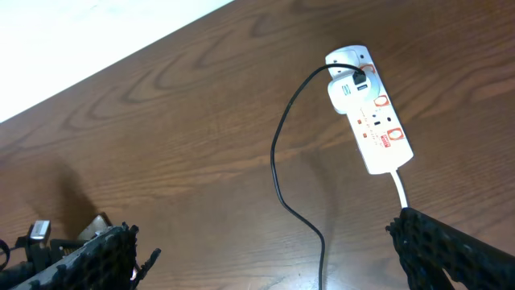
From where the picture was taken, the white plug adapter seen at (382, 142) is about 382 mm away.
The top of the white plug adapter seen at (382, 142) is 58 mm above the table.
